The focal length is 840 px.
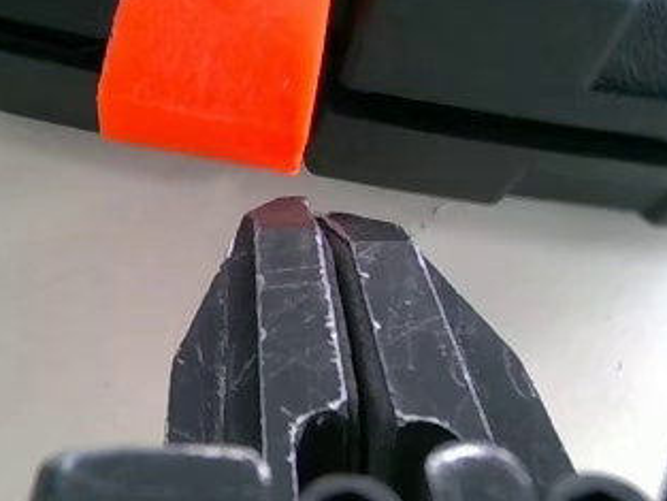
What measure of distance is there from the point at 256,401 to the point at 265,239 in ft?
0.07

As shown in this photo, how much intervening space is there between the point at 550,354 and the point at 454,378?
0.305 ft

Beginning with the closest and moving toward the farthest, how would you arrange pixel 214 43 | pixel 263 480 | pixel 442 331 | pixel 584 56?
pixel 263 480
pixel 442 331
pixel 214 43
pixel 584 56

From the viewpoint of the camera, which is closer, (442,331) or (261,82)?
(442,331)

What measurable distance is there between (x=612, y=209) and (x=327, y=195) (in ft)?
0.19

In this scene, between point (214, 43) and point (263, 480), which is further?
point (214, 43)

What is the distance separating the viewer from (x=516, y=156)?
150 mm

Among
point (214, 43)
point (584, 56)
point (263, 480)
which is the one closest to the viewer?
point (263, 480)

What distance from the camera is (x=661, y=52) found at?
13.1 cm

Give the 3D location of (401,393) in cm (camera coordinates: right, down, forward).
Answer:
(0.5, 1.1, 6.6)

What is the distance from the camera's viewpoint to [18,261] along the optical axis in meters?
0.14

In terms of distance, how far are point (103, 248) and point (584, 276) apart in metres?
0.09

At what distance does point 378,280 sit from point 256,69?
0.145 ft

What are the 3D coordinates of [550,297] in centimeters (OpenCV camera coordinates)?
(4.0, 0.8, 16.2)

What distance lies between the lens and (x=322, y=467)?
0.07 m

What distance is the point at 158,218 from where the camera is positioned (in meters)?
0.15

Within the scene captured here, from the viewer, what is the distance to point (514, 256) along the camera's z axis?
0.539ft

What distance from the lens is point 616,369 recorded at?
158 millimetres

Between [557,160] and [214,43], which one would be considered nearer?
[214,43]

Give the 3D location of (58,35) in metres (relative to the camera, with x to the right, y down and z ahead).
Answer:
(-0.046, -0.036, 0.136)

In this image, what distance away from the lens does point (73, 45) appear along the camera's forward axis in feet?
0.46

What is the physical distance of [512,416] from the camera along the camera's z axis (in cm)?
6.6
